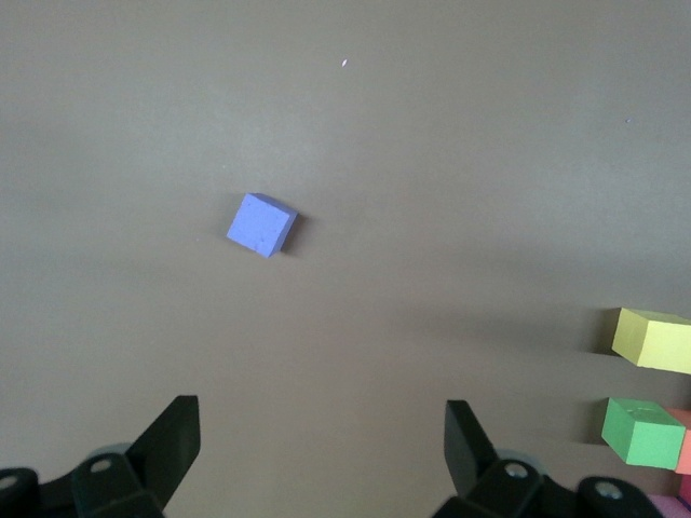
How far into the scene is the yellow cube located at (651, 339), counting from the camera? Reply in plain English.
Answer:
About 0.495 m.
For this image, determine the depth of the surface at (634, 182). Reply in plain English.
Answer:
0.527 m.
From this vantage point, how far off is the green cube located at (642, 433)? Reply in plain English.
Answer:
It's 0.515 m away.
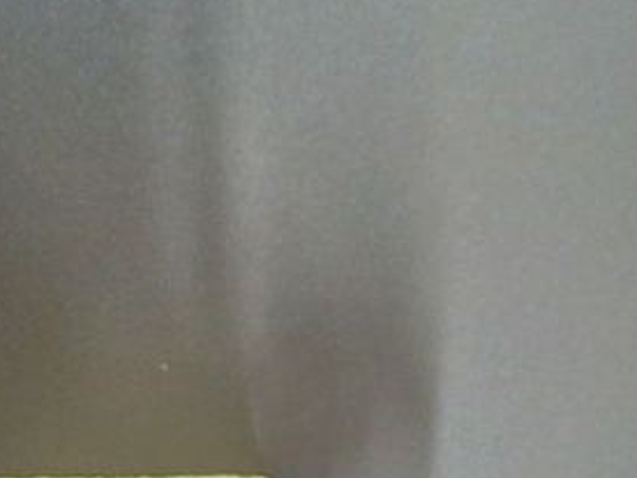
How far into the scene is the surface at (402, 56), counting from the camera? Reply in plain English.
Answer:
About 0.156 m.
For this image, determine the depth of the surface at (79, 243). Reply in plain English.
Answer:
0.148 m.
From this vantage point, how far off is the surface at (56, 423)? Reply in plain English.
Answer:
It's 0.149 m away.
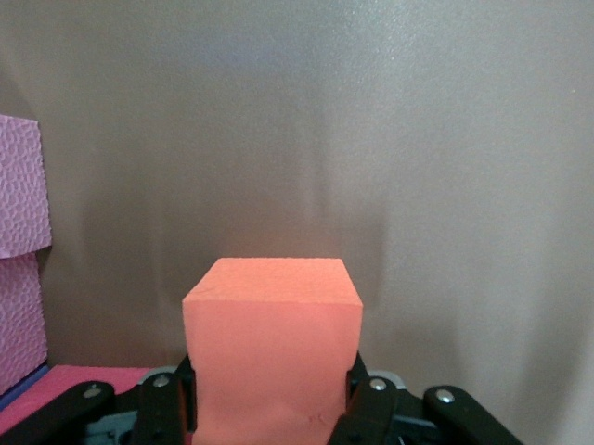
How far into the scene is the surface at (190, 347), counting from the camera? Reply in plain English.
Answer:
About 0.118 m.
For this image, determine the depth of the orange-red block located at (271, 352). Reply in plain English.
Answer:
0.118 m.
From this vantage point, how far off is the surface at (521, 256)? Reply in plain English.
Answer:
It's 0.173 m away.
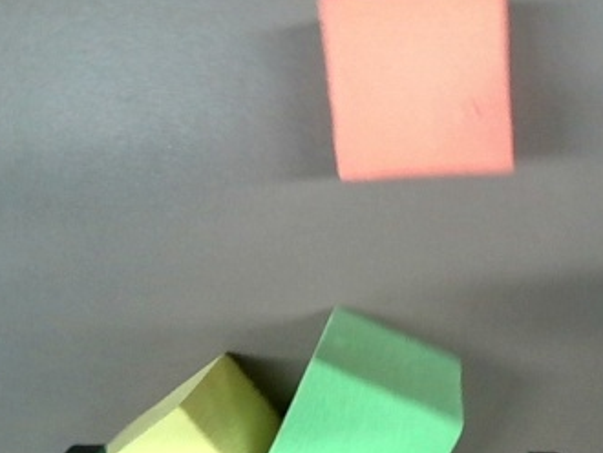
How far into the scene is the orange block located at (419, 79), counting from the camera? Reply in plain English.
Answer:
About 0.233 m.
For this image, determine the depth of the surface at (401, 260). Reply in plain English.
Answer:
0.305 m.
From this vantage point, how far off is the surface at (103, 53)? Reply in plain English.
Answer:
It's 0.314 m away.
